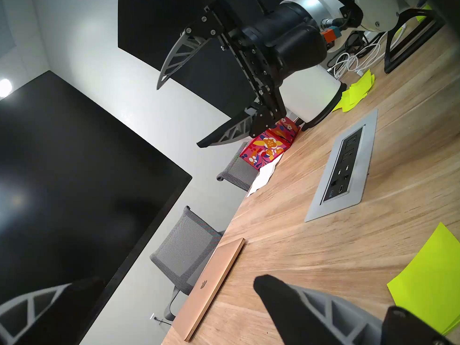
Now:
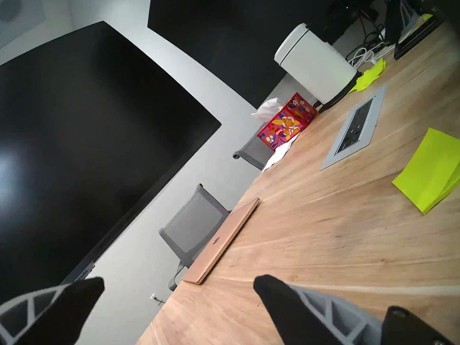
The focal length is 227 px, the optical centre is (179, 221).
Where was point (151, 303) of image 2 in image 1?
[151, 325]
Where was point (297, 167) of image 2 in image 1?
[281, 206]
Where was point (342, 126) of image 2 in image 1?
[329, 159]
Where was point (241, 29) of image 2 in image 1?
[213, 43]
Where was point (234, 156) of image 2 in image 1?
[218, 178]
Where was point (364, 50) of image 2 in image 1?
[347, 55]
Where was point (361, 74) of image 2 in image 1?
[345, 87]
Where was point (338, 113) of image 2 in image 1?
[324, 137]
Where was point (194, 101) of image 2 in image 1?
[159, 155]
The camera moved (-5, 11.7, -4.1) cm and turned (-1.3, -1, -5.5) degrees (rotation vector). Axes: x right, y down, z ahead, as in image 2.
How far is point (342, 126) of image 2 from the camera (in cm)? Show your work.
Same point in image 1: (329, 159)
Lens distortion: too large to triangulate
Estimated depth: about 48.9 cm
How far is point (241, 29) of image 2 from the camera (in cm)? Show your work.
Same point in image 1: (213, 43)
Lens distortion: too large to triangulate
Estimated depth: about 107.7 cm
